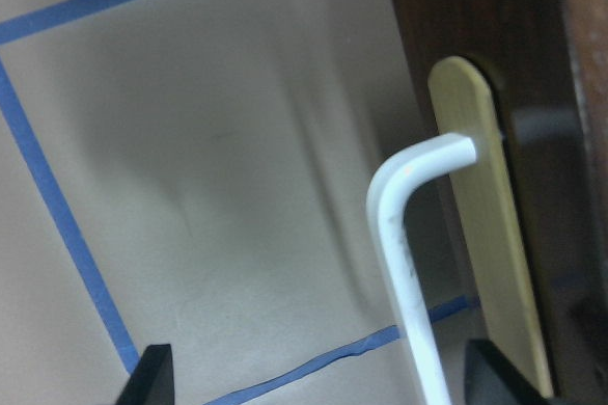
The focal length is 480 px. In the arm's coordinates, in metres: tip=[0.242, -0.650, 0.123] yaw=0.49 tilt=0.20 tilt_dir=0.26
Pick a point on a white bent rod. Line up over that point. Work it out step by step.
White bent rod: pixel (432, 159)
Going straight down, the gripper lands at: (261, 245)
Offset right in the picture: about 0.037 m
Offset up in the picture: about 0.064 m
Picture right, in the arm's axes = (cos(yaw), sin(yaw)) = (cos(0.49), sin(0.49)) = (0.882, 0.471)
Picture up, in the arm's axes = (-sin(yaw), cos(yaw)) = (-0.471, 0.882)
Move = offset right * picture right + offset up * picture up = 0.037 * (0.882, 0.471) + 0.064 * (-0.471, 0.882) = (0.002, 0.074) m
Target = tip + move = (0.242, -0.650) + (0.002, 0.074) = (0.244, -0.576) m
Length of the move = sqrt(0.002^2 + 0.074^2) = 0.074 m
Lined up before the move (within 0.02 m)? 0.074 >= 0.02, so no
